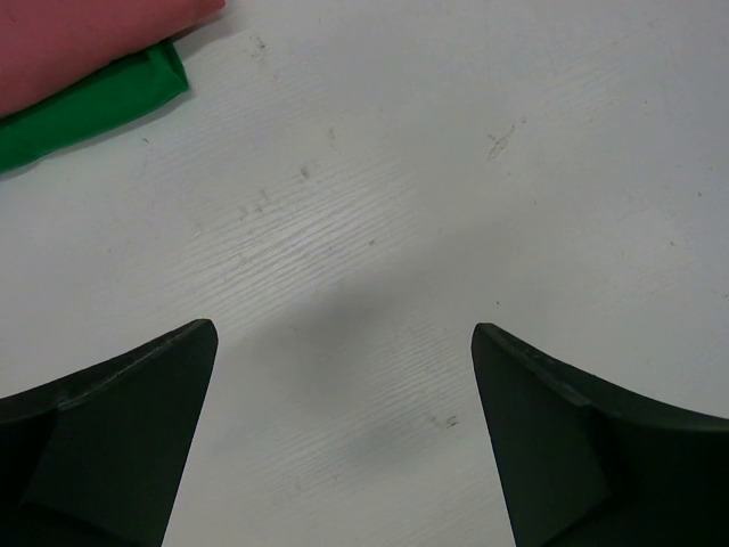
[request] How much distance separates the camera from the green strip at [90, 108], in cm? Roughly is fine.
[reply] Roughly 26 cm from the viewpoint.
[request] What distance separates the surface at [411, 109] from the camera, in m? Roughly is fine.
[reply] That's 0.29 m.
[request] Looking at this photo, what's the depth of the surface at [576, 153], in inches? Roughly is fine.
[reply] Around 12 in.
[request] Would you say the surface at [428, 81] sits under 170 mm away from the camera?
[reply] no
